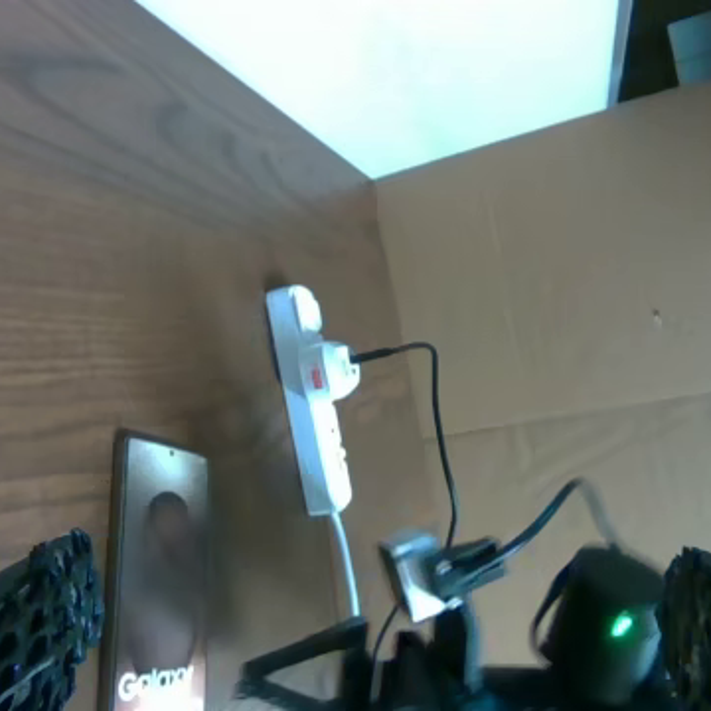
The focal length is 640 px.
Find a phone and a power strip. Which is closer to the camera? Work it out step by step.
Phone: pixel (155, 623), depth ~ 34.9 cm
Power strip: pixel (318, 368), depth ~ 53.8 cm
Comparison: 34.9 < 53.8
Answer: phone
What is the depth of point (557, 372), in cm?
90.9
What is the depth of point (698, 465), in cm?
85.4
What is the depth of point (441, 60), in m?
0.66
